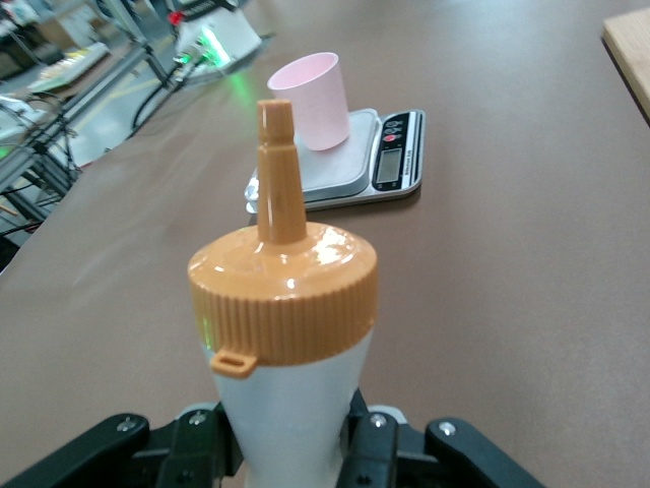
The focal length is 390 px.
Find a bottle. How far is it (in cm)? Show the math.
Position in the image: (285, 285)
Endpoints: (192, 293), (376, 293)
Apparent size = 376 − 192 = 184 px
Real size ≈ 4.5 cm
Depth = focal length × real size / apparent size = 390 × 4.5 / 184 = 9.5 cm
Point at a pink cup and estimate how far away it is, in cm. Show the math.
Position in the image: (312, 121)
Endpoints: (297, 59), (338, 143)
Apparent size = √((338 − 297)² + (143 − 59)²) = 93 px
Real size ≈ 10.4 cm
Depth = focal length × real size / apparent size = 390 × 10.4 / 93 = 43.6 cm
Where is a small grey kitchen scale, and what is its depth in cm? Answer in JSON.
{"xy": [376, 165], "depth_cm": 42.0}
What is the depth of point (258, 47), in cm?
94.6
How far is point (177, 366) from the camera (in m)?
0.360
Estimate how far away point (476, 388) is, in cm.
25.4
